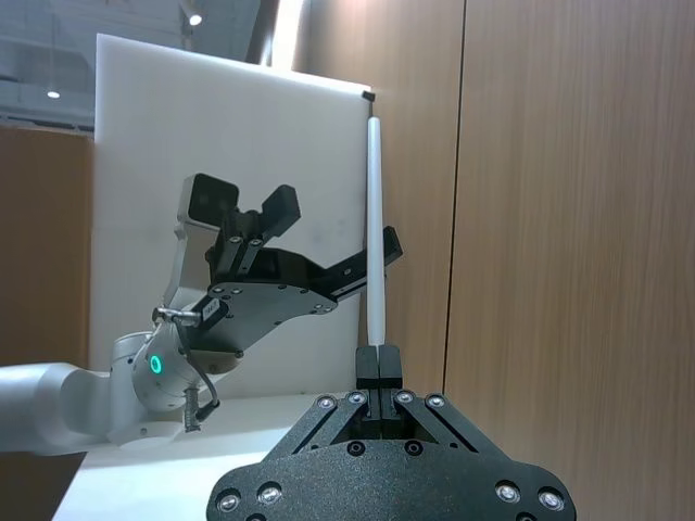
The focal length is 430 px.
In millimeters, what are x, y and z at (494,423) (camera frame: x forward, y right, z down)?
(522, 178, 201)

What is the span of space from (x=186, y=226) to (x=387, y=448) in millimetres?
288

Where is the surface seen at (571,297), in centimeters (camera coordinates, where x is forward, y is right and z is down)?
(41.7, 21.8, 3.7)

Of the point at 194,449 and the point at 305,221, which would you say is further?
the point at 305,221

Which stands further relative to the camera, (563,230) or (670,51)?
(563,230)

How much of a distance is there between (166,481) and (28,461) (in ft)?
1.051

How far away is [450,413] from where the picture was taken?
130 millimetres

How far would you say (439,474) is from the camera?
0.313 ft

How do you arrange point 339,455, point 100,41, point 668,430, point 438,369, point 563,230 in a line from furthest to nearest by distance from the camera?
1. point 100,41
2. point 438,369
3. point 563,230
4. point 668,430
5. point 339,455

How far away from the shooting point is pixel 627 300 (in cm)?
36.3

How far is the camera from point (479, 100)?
22.01 inches

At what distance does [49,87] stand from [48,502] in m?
4.217

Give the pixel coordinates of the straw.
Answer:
[371, 217]

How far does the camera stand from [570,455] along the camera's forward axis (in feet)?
1.359

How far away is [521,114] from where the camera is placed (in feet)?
1.591

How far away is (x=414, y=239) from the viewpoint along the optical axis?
71.7 centimetres

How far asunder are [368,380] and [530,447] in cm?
40.7

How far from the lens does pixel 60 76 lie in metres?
3.747
